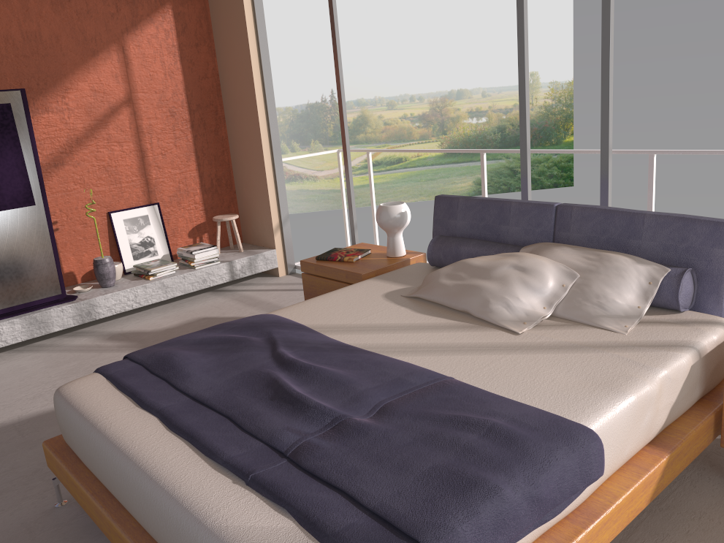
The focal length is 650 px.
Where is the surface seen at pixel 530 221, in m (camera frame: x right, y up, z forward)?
(0.90, 0.26, 3.46)

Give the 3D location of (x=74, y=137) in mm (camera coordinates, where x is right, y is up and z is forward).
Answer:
(-2348, 1096, 5273)

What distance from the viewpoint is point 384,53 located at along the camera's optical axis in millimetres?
21735

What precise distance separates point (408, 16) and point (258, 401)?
2124 centimetres

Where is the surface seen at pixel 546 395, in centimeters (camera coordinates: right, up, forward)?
(62, -42, 218)

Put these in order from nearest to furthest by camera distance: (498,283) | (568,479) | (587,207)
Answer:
(568,479)
(498,283)
(587,207)

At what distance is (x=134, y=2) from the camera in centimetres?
544

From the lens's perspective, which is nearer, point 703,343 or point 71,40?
point 703,343

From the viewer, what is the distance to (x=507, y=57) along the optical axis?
21.9 metres

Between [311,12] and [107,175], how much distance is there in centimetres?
1760

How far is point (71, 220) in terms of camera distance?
5353 mm

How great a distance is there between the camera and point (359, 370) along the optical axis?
2.46 meters

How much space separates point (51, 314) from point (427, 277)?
9.93ft

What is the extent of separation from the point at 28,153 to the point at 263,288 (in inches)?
84.6

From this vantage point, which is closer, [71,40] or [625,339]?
[625,339]

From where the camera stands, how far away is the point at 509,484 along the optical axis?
5.56 ft

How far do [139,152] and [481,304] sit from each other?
3867 millimetres

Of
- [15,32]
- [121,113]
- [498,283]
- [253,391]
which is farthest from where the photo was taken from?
[121,113]

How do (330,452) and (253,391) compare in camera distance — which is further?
(253,391)

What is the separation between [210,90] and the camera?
6.00m

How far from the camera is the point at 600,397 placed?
2.14m

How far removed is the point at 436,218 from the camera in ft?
13.0

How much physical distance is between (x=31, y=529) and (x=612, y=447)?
7.55 feet
